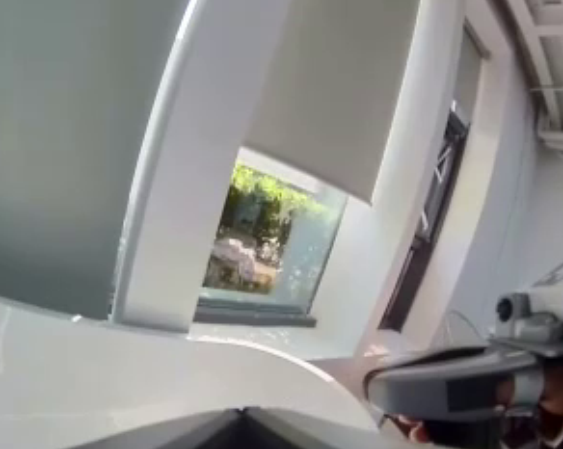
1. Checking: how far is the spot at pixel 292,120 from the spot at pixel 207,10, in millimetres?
I get 457 millimetres.
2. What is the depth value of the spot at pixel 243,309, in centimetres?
Close to 126.5 centimetres.
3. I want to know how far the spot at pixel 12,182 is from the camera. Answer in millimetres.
It's roughly 563 millimetres from the lens.
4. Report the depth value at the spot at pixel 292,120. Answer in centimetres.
101.7 centimetres from the camera.
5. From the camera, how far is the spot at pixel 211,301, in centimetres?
Maybe 117.9 centimetres.
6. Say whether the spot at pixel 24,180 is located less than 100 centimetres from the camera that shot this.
yep
